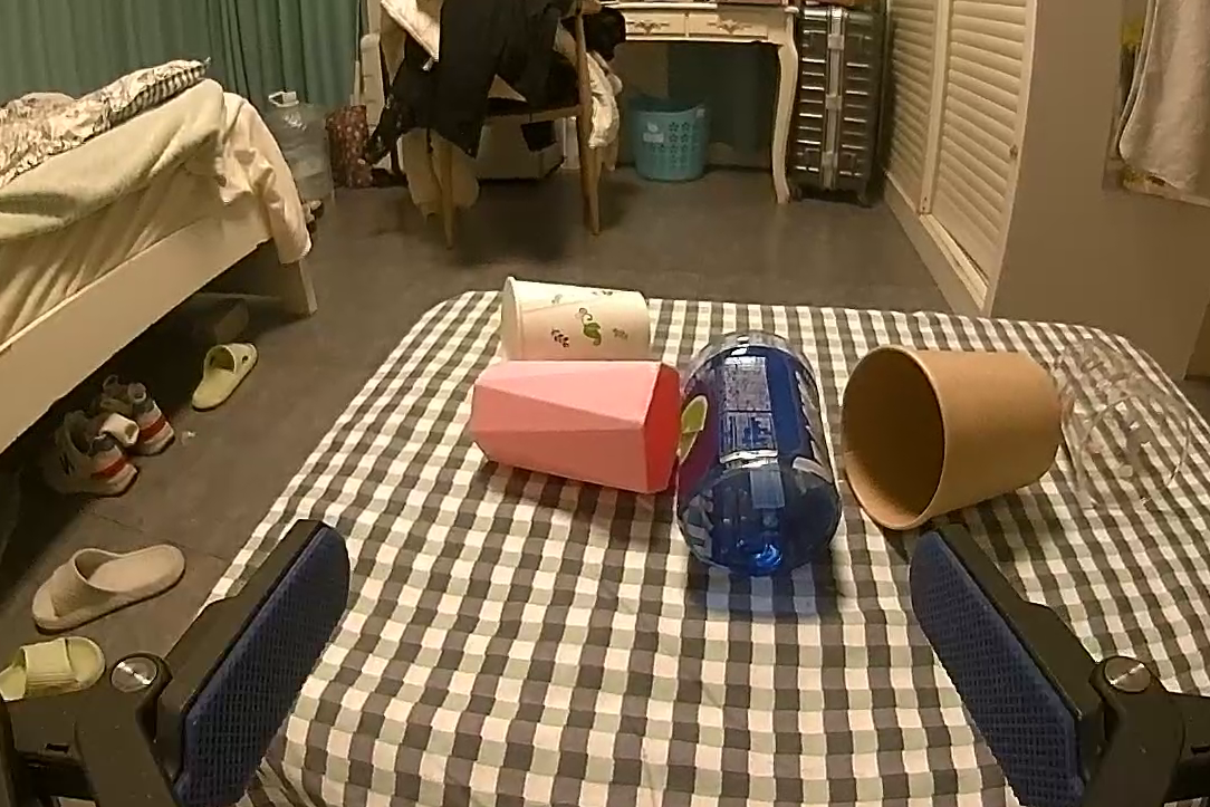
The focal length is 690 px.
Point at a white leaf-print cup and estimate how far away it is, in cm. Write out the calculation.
Position in the image: (576, 320)
Opposite edges: (500, 319), (652, 319)
Size in pixels = 652 - 500 = 152 px
True size ≈ 8.9 cm
Distance = focal length × true size / size in pixels = 690 × 8.9 / 152 = 40.4 cm
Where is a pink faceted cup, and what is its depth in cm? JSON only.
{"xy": [573, 424], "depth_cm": 31.5}
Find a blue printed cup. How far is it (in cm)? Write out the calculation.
Position in the image: (757, 452)
Opposite edges: (677, 472), (825, 444)
Size in pixels = √((825 - 677)² + (472 - 444)²) = 151 px
True size ≈ 6.3 cm
Distance = focal length × true size / size in pixels = 690 × 6.3 / 151 = 28.8 cm
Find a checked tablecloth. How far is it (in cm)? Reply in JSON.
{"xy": [632, 687], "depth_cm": 23.5}
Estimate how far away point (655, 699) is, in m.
0.230
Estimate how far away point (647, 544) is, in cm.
30.9
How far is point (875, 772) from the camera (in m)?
0.194
